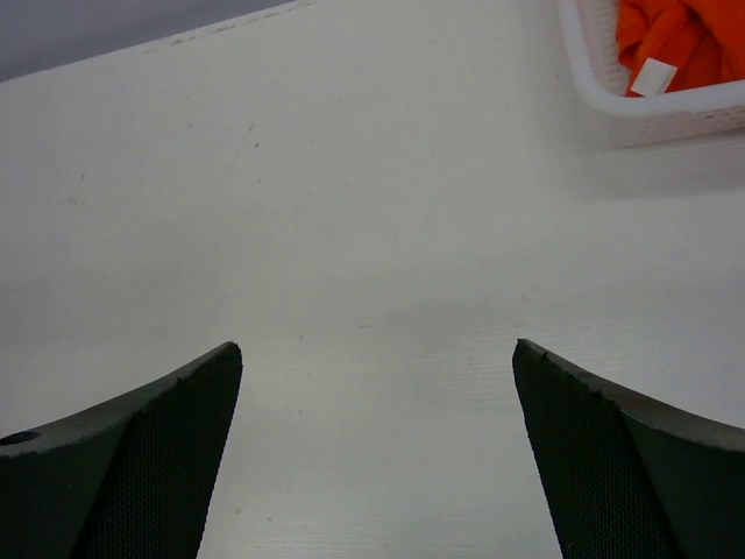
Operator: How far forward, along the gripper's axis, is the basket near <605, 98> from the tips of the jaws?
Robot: Approximately 8.1in.
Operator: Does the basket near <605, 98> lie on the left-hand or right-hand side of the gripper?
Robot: Right.
